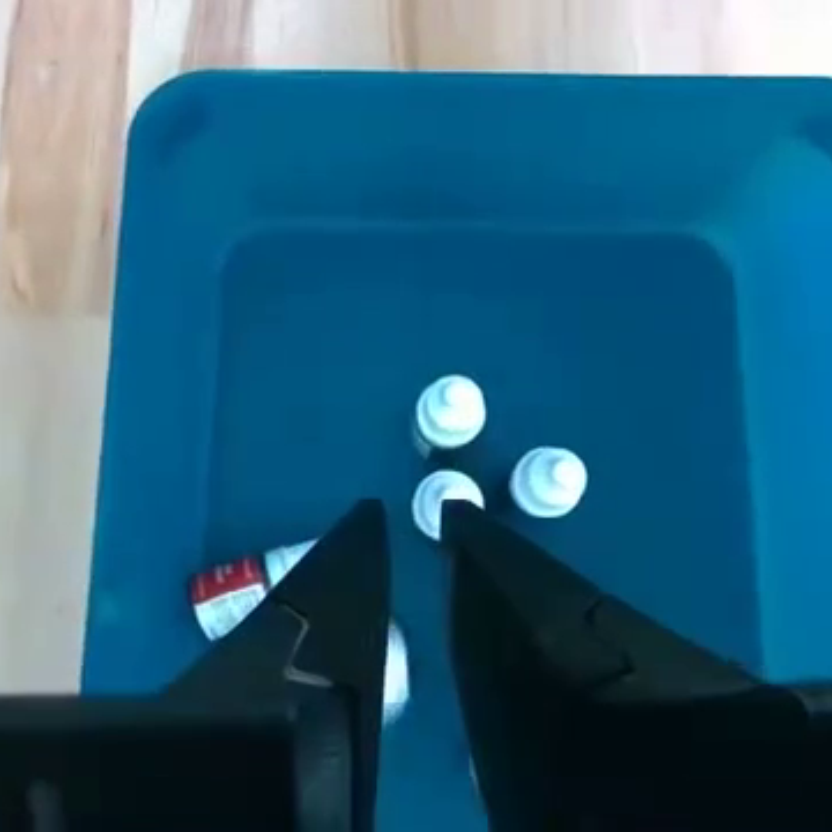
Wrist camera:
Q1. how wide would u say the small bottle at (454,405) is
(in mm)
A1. 19 millimeters

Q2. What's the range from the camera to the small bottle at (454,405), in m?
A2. 0.194 meters

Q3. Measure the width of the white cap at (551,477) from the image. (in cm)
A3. 2.0 centimeters

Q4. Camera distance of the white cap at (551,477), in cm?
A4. 19.8 centimeters

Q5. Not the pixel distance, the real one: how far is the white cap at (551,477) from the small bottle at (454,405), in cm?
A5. 3.2 centimeters

